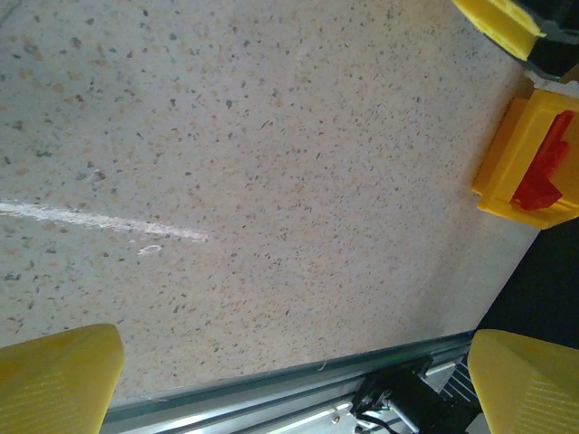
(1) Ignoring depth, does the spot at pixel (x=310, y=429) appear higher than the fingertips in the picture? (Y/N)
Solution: N
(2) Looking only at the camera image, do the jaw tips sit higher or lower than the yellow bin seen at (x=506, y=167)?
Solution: lower
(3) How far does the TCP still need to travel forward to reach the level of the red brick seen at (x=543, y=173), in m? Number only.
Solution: 0.291
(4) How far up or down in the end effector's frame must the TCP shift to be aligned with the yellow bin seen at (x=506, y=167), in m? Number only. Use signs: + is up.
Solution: -0.038
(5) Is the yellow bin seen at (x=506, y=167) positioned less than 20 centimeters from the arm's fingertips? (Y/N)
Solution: N
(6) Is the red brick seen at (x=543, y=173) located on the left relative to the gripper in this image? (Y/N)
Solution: N
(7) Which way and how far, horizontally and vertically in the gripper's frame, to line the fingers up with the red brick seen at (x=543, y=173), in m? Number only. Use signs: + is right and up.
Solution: [0.265, -0.055]
